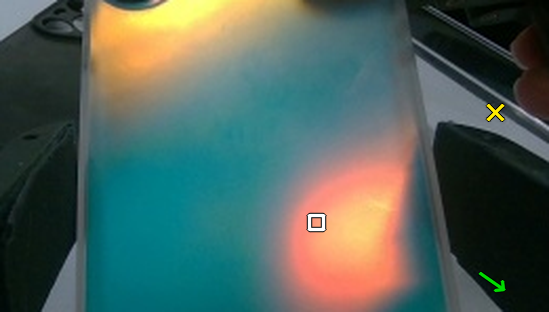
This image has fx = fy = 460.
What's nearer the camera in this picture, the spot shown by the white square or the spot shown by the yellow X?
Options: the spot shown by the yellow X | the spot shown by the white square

the spot shown by the white square

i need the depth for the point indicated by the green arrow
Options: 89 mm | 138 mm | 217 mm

89 mm

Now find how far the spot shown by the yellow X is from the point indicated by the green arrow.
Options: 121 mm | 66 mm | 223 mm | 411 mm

411 mm

